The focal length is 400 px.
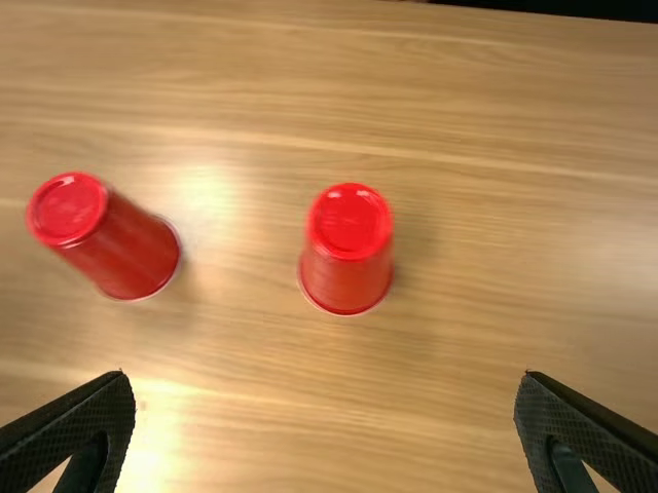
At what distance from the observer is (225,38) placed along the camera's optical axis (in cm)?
50.5

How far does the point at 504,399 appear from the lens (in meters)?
0.35

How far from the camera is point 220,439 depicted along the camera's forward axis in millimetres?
346

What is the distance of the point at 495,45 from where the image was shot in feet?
1.60

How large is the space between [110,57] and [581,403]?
1.964 ft

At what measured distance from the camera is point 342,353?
14.51 inches

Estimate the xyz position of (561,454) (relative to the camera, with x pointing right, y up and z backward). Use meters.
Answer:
(0.049, -0.042, -0.080)

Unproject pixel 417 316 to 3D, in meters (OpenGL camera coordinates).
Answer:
(0.091, -0.065, -0.378)

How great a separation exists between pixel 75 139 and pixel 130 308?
0.22 m

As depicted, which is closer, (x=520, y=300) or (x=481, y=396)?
(x=481, y=396)

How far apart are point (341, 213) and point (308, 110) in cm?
22.0

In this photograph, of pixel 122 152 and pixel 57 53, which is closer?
pixel 122 152

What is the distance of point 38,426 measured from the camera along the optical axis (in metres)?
0.07

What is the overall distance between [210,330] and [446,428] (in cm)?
23.1

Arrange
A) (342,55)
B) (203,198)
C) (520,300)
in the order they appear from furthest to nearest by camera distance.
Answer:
1. (342,55)
2. (203,198)
3. (520,300)

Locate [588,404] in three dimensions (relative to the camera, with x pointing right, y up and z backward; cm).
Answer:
(4.9, -2.9, -7.3)

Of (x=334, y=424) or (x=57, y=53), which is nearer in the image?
(x=334, y=424)

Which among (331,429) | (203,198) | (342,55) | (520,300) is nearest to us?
(331,429)

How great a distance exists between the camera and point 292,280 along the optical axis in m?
0.39

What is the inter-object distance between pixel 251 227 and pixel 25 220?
0.25 meters

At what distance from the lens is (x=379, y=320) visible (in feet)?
1.24

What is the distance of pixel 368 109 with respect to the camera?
0.46 meters

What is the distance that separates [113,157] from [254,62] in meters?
0.20
